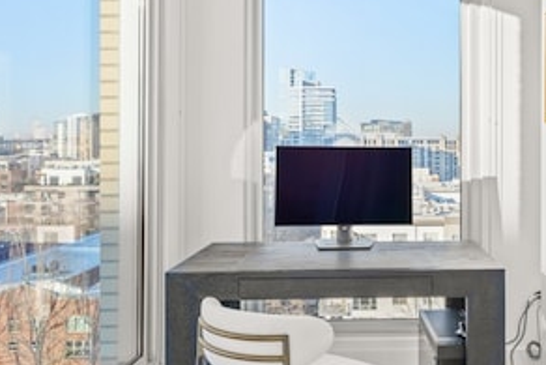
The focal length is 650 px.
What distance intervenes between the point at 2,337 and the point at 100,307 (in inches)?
26.3

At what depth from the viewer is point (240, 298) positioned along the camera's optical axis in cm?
245

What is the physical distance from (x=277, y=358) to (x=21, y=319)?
0.80 m

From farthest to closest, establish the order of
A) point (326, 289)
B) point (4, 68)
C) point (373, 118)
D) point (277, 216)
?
point (373, 118), point (277, 216), point (326, 289), point (4, 68)

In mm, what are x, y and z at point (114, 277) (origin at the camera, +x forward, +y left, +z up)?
(2764, 615, -378)

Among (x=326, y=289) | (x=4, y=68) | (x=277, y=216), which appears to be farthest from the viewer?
(x=277, y=216)

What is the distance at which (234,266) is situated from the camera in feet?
8.19

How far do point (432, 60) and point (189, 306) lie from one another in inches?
70.3

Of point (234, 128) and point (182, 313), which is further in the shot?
point (234, 128)

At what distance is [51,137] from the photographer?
7.31ft

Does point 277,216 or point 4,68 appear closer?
point 4,68

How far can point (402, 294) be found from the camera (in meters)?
2.35

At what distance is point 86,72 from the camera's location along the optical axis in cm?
250

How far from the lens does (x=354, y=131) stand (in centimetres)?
340

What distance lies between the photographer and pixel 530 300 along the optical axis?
124 inches

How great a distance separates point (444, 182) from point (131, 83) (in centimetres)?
162

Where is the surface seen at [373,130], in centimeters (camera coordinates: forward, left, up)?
(338, -53, 28)

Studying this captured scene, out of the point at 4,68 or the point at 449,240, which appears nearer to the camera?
the point at 4,68

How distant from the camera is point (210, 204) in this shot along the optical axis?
3.44 meters

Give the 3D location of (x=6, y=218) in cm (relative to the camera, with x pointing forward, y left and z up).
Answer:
(199, 74, -10)

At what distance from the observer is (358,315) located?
344 centimetres

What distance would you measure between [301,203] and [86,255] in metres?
0.88

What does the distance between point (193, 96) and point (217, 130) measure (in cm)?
21
